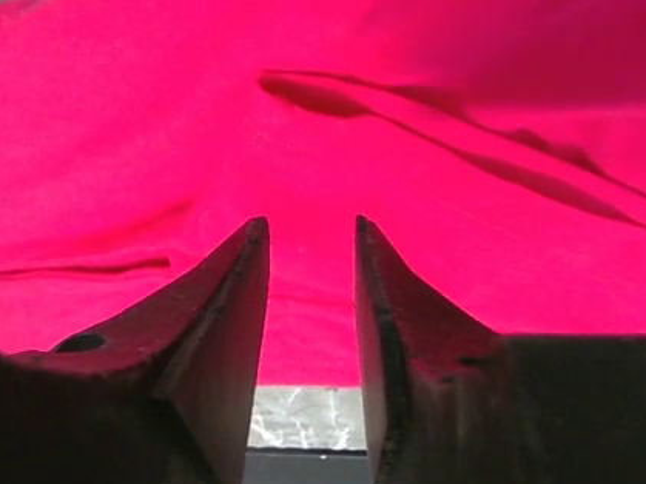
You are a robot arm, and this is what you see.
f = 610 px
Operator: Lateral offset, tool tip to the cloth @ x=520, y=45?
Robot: 5 cm right
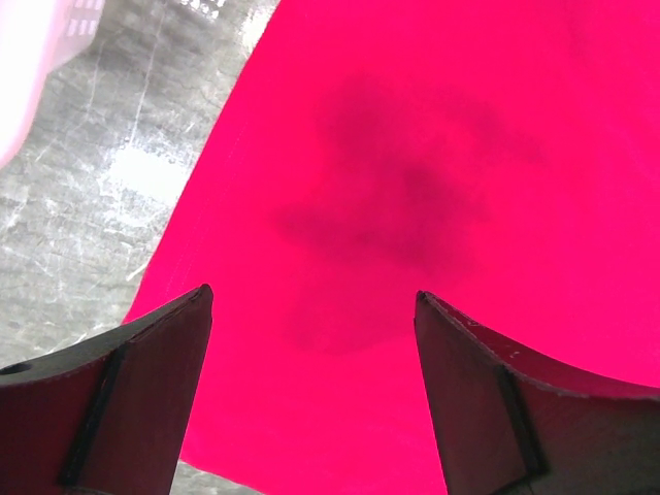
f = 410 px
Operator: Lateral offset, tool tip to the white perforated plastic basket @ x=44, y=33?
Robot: 6 cm left
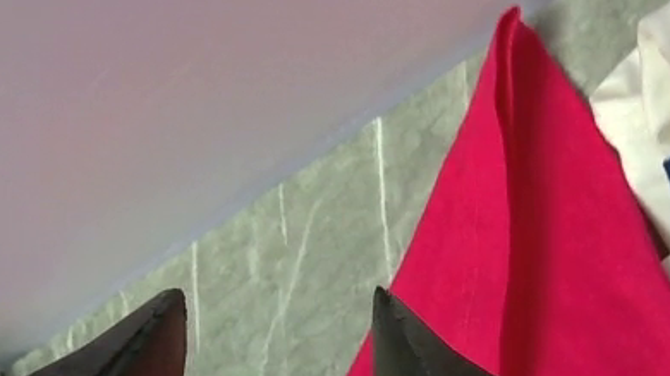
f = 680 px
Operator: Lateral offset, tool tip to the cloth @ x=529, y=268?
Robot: 8 cm right
